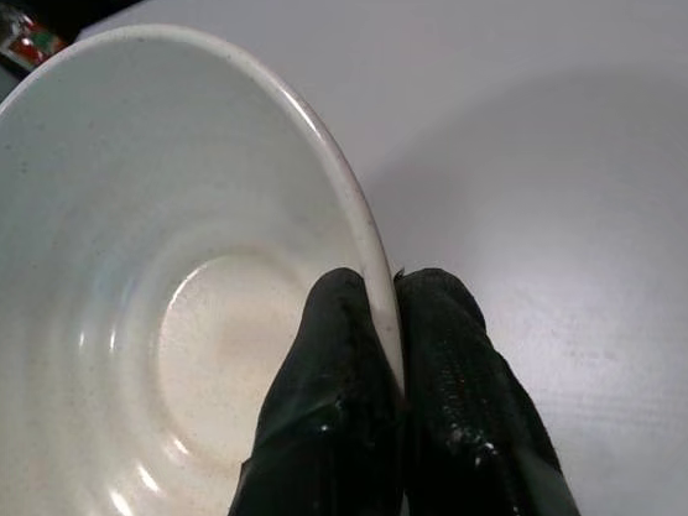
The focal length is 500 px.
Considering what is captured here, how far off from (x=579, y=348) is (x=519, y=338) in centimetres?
2.0

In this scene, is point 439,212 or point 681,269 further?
point 439,212

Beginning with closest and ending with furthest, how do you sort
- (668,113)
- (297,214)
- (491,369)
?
(491,369), (297,214), (668,113)

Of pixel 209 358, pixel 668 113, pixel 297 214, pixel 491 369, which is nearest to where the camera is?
pixel 491 369

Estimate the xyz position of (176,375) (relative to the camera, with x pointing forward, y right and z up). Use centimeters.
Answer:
(16.7, -5.6, -3.9)

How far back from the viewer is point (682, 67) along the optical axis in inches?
8.21

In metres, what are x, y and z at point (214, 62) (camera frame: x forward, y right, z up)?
(0.104, -0.027, 0.041)

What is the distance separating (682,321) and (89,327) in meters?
0.20

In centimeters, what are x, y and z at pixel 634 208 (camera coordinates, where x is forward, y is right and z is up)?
(18.5, 10.8, 1.8)

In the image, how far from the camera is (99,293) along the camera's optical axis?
0.17 metres

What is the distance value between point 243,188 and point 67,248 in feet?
0.23

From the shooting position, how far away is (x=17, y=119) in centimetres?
14.2

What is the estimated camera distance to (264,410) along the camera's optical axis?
0.227 ft

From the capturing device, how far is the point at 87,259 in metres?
0.17

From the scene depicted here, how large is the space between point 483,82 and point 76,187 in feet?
0.65

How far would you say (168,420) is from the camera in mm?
166

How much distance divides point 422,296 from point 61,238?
13.9cm

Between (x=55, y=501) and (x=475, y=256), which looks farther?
(x=475, y=256)

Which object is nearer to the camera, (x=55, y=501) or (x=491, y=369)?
(x=491, y=369)

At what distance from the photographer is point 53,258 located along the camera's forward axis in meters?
0.17

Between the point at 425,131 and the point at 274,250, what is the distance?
5.61 inches

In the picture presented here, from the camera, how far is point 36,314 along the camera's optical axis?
171mm

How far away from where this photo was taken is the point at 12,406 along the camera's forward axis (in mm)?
168
